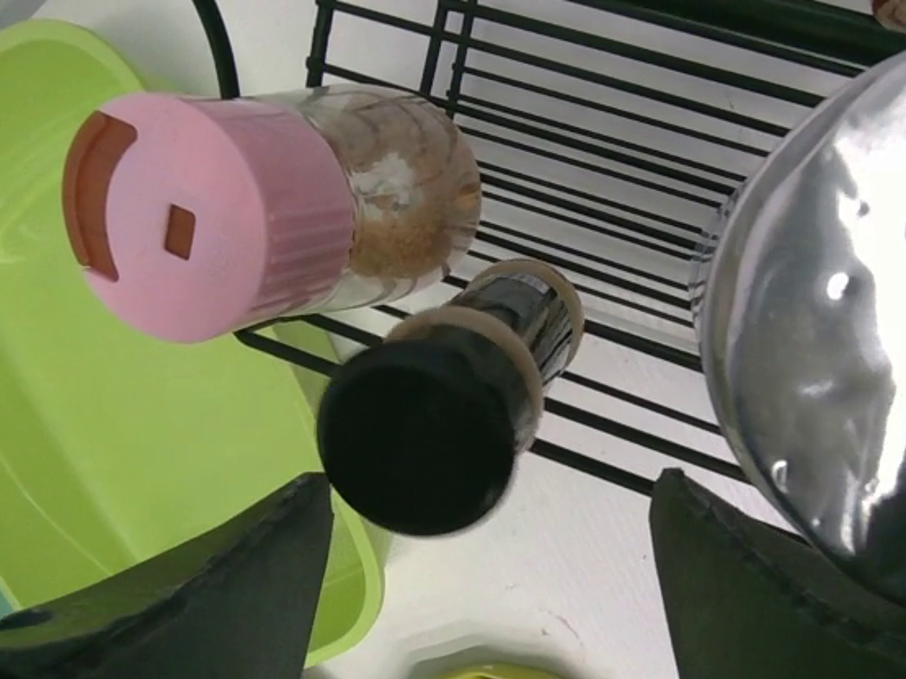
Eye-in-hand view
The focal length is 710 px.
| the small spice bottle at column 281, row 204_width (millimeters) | 46 |
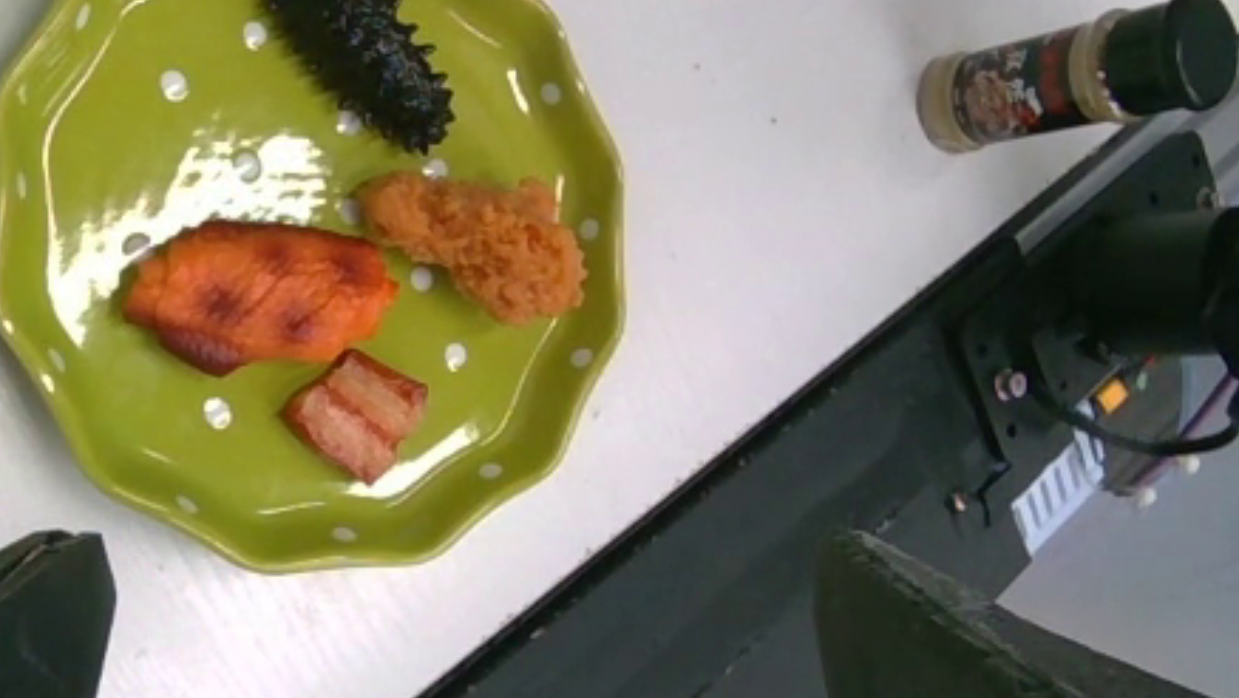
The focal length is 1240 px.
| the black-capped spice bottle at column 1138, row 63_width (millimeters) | 35 |
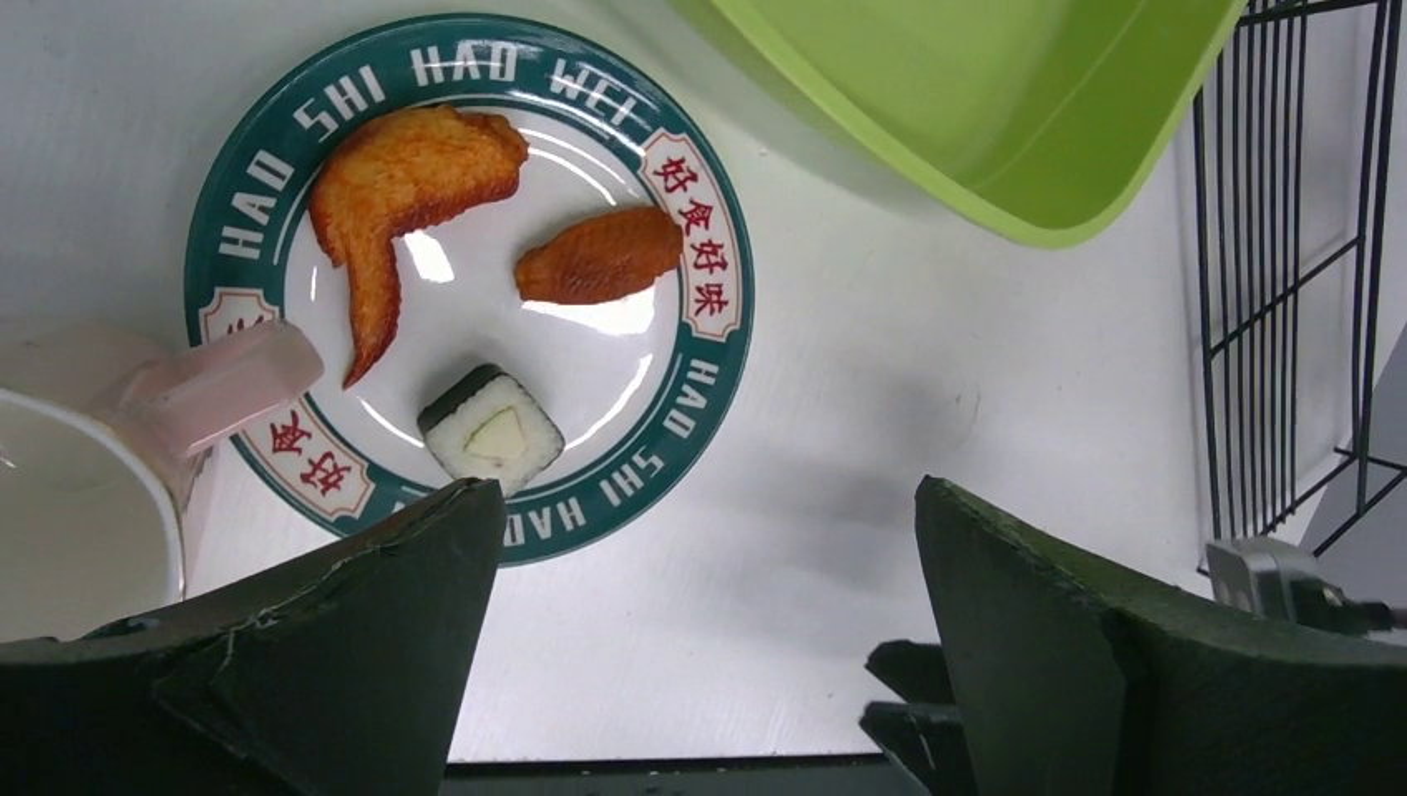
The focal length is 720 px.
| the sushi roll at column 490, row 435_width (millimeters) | 40 |
